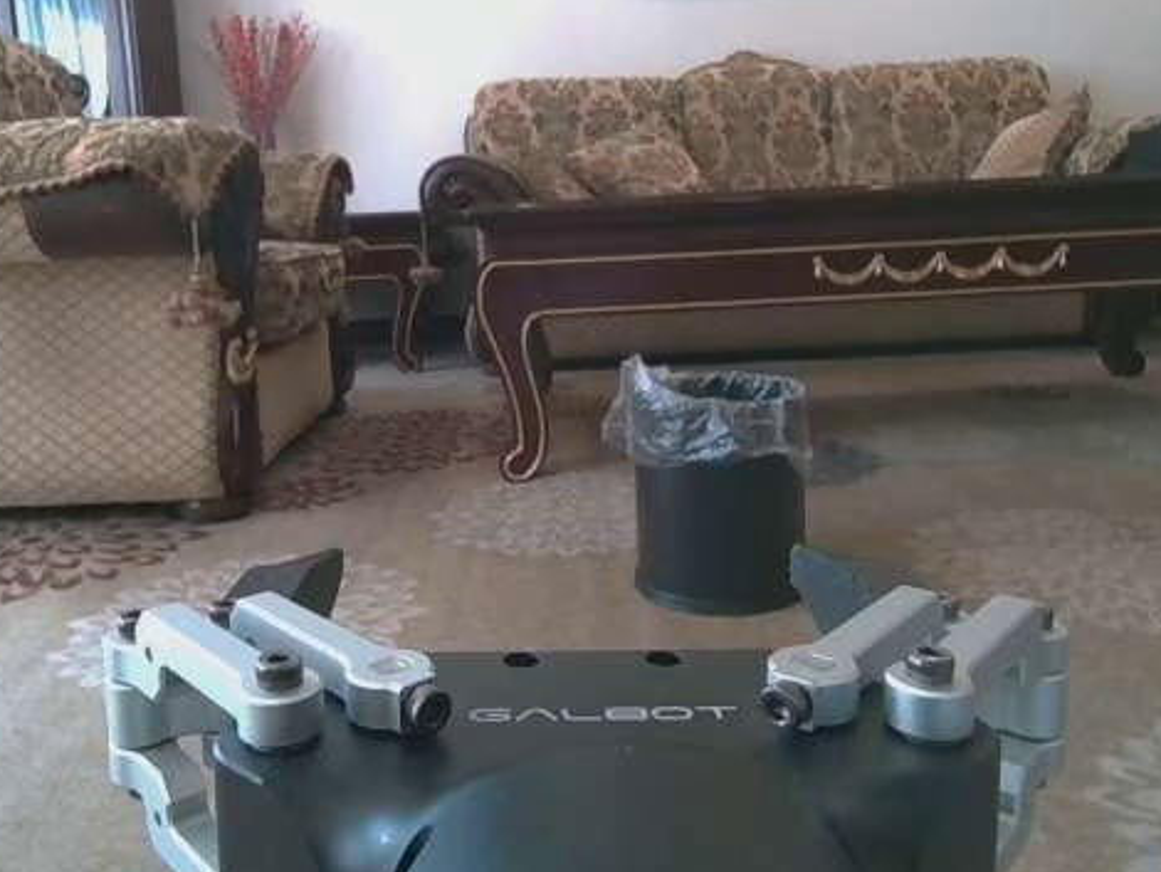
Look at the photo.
### Could a parallel gripper set to 140 millimeters close around the trash bin seen at x=717, y=440? Return a boolean.
False

### How far does the camera sit from the trash bin seen at x=717, y=440?
The trash bin seen at x=717, y=440 appears at a camera distance of 1142 millimeters.

